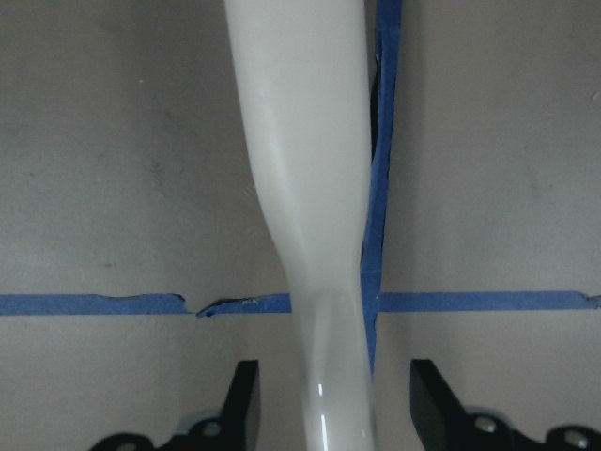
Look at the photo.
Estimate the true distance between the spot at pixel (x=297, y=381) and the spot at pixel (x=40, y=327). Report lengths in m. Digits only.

0.119

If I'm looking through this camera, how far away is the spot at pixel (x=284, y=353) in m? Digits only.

0.206

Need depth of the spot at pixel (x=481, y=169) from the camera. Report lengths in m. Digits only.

0.189

